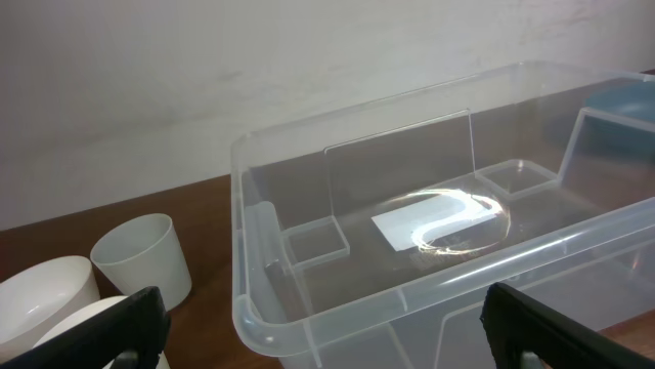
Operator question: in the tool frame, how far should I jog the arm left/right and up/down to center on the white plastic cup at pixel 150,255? Left by 0.162 metres, down by 0.118 metres.
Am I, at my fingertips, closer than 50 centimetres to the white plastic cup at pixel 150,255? Yep.
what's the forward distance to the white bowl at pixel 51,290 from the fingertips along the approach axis 0.209 metres.
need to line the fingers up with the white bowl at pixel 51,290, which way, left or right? Left.
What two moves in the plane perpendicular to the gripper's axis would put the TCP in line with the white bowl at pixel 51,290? Left by 0.312 metres, down by 0.197 metres.
